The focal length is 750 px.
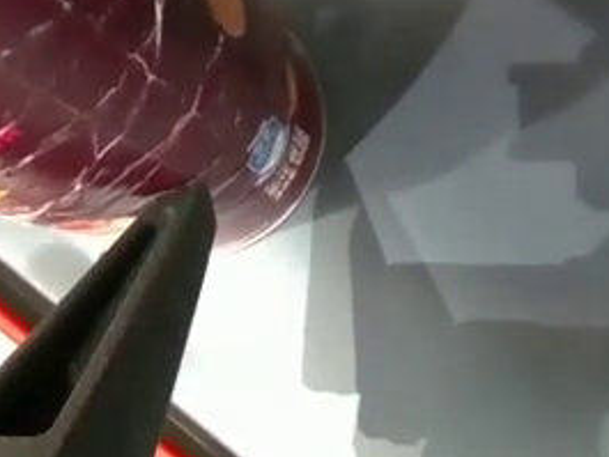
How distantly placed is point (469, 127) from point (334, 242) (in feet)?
0.161

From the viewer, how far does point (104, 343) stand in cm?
9.2

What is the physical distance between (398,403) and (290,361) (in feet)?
0.099

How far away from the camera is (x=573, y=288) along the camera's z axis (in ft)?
0.627

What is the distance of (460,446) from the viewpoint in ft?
0.619

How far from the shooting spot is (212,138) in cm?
13.4

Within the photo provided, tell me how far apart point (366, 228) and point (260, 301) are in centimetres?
3.4

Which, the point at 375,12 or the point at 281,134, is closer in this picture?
the point at 281,134

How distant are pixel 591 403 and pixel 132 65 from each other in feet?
0.466

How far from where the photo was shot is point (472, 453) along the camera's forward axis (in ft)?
0.616

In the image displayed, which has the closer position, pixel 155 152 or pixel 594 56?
pixel 155 152

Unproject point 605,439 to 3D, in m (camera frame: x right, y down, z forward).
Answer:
(0.077, 0.055, 0.183)

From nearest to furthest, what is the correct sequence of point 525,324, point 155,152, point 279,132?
point 155,152
point 279,132
point 525,324

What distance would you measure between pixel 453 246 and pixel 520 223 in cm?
1.9

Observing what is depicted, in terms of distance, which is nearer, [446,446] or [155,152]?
[155,152]

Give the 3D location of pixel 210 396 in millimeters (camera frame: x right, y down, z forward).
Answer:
(-23, 44, 202)

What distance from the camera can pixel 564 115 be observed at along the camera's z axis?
7.87 inches

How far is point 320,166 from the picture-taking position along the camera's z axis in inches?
8.24

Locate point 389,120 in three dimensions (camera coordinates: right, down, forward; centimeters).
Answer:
(2.4, -3.0, 20.8)

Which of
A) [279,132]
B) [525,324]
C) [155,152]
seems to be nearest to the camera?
[155,152]

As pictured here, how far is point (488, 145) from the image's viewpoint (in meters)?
0.202

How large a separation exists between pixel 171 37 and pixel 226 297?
0.107 metres

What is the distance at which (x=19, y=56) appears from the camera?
89mm
